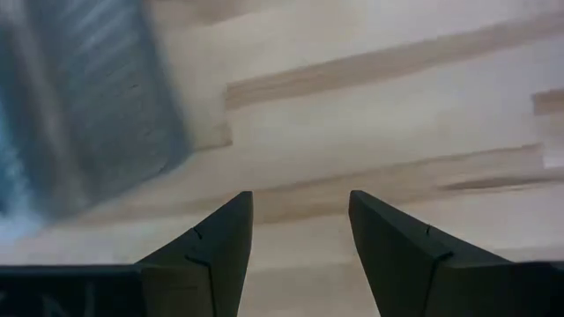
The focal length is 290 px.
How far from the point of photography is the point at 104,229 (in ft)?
0.736

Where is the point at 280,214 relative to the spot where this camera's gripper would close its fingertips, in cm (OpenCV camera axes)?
(-1.0, 2.0, 8.8)

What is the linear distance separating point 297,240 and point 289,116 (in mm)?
85

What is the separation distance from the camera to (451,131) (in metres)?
0.176

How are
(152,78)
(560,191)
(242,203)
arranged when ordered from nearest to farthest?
1. (242,203)
2. (560,191)
3. (152,78)

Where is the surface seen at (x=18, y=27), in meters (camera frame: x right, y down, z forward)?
(-0.215, -0.108, 0.234)

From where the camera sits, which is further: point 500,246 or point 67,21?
point 67,21

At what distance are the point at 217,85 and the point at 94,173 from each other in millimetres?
120

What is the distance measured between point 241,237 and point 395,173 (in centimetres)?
13.3

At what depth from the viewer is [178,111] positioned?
0.213 meters

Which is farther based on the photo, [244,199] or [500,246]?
[500,246]

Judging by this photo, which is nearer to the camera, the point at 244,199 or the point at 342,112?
the point at 244,199

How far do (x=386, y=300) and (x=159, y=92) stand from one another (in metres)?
0.203

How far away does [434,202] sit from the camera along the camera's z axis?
0.584ft

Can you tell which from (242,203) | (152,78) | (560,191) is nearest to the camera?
(242,203)

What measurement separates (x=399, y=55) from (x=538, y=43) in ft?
0.255

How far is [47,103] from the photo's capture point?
225 mm

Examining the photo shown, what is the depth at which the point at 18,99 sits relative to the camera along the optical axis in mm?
220

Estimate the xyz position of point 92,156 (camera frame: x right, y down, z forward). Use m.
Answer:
(-0.148, -0.001, 0.224)

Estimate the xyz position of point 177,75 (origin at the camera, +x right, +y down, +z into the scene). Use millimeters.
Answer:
(-77, -62, 213)

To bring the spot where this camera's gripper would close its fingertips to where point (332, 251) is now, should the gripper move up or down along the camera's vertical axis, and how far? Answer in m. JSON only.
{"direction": "down", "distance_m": 0.043}

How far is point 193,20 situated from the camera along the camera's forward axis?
0.210 m

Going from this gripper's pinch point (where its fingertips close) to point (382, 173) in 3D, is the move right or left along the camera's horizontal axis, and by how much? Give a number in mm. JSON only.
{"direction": "right", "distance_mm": 55}

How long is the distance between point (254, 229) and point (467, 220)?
0.136 metres

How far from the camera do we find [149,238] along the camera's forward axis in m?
0.217

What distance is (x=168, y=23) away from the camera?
0.702ft

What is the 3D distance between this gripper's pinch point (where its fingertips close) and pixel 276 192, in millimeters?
89
